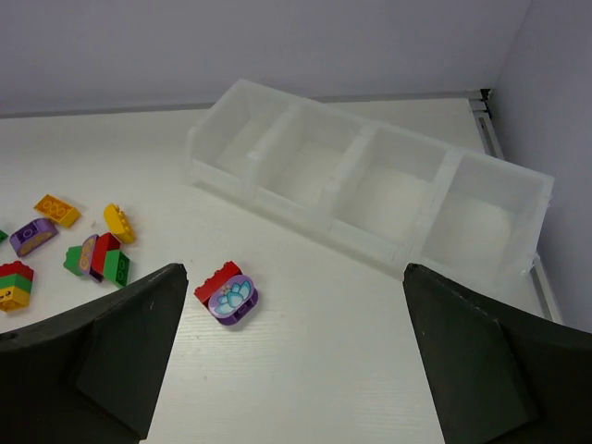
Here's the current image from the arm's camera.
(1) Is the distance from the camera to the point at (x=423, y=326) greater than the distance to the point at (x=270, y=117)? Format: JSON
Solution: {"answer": false}
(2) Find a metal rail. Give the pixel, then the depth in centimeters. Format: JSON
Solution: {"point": [487, 129], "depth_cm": 61.3}
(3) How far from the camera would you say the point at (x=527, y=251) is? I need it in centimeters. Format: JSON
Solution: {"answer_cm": 40.2}
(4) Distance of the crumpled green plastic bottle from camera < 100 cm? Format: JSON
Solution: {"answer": null}
